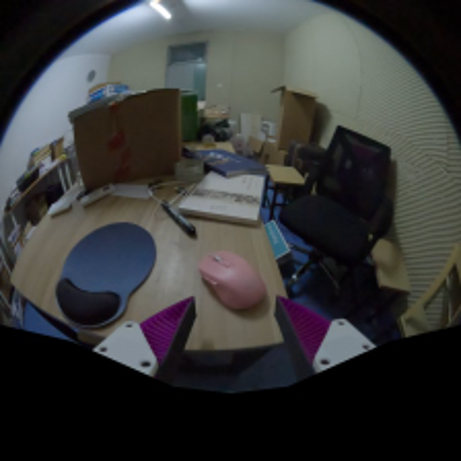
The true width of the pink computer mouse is 0.060 m.
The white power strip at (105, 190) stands 0.019 m high.
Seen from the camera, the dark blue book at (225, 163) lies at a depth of 0.599 m.
